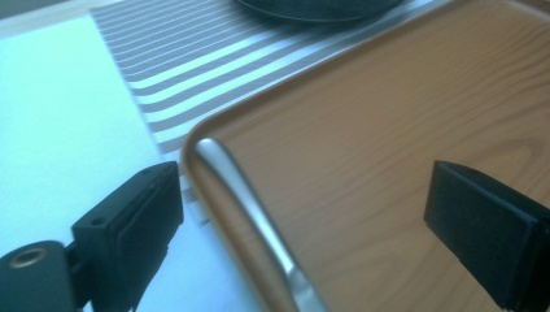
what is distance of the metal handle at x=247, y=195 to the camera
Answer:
6.9 in from the camera.
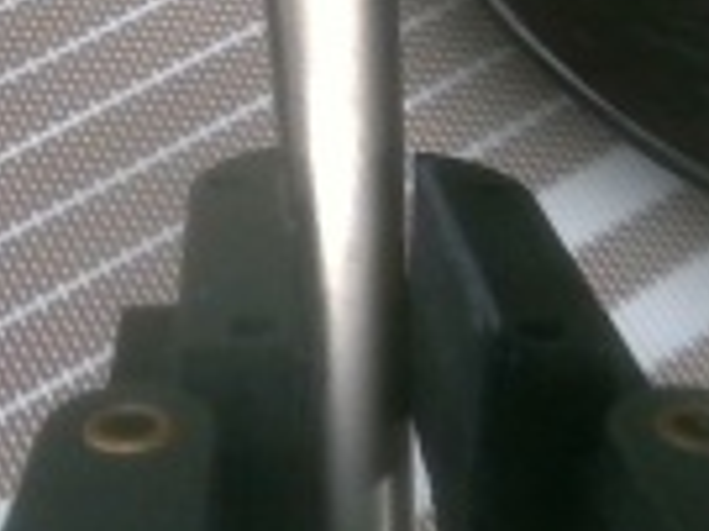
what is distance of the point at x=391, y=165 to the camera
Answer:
3.8 in from the camera.
